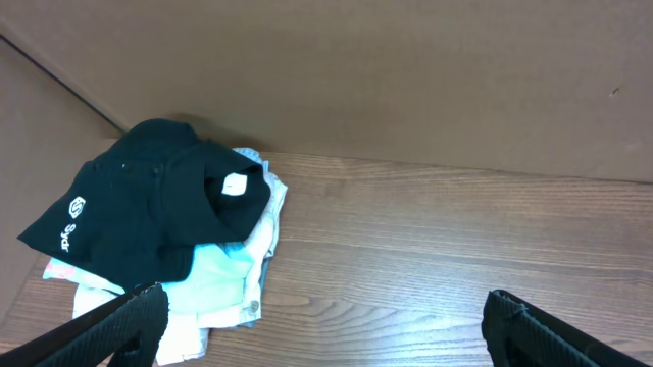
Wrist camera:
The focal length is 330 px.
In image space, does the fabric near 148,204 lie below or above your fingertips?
above

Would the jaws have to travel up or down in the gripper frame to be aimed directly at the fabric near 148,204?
down

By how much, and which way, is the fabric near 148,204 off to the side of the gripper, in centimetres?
left by 20.3 centimetres

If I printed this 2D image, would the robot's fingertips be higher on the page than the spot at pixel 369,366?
yes

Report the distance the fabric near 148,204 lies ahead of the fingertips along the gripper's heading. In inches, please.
approximately 10.0 inches

